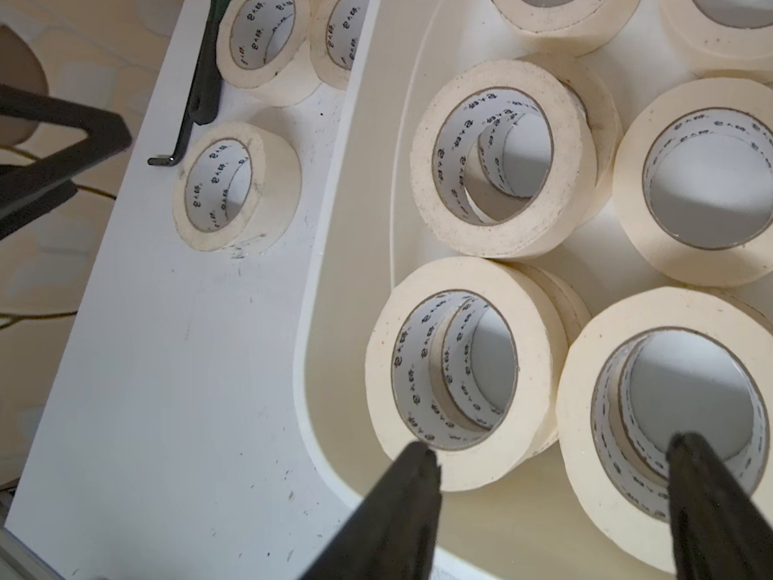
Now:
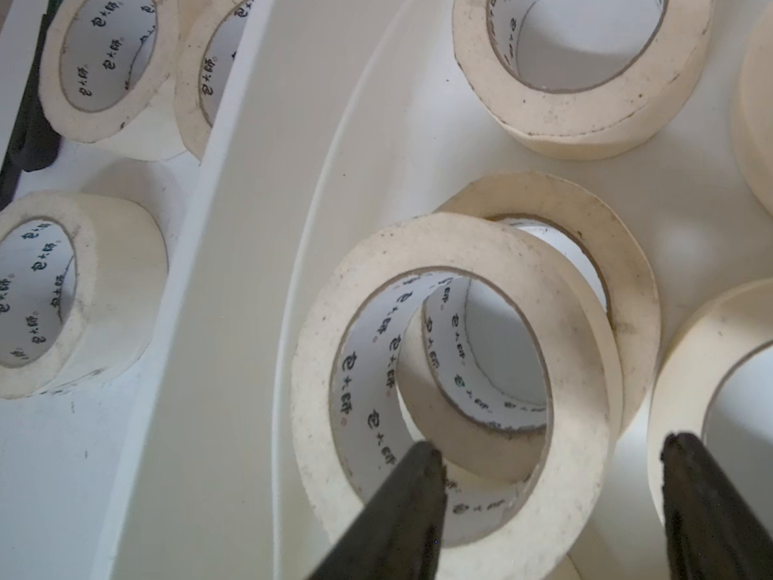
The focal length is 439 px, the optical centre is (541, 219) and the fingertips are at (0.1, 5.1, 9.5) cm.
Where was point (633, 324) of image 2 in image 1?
[601, 124]
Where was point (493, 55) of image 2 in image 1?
out of view
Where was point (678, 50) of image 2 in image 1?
out of view
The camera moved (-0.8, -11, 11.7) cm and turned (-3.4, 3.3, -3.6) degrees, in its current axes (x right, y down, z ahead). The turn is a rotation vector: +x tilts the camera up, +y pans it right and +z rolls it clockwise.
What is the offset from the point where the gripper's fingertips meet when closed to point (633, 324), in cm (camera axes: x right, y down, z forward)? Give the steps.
In image 1: (601, 124)
Lens distortion: small, but non-square pixels can throw off triangulation
Estimated depth ≈ 16.7 cm
Right of the camera ≈ 3.5 cm
Down from the camera ≈ 3.7 cm
From the fingertips = (right, down, depth) - fingertips = (3.5, 3.7, 16.7) - (0.1, 5.1, 9.5) = (3.4, -1.4, 7.2) cm
If I closed now, would that point be between the fingertips? no
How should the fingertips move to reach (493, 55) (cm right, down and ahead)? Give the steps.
In image 1: out of view, so can't triangulate
Estimated depth ≈ 19.8 cm
Right of the camera ≈ -2.2 cm
Down from the camera ≈ -6.9 cm
From the fingertips = (right, down, depth) - fingertips = (-2.2, -6.9, 19.8) - (0.1, 5.1, 9.5) = (-2.3, -12.0, 10.3) cm
If I closed now, would that point be between the fingertips? no
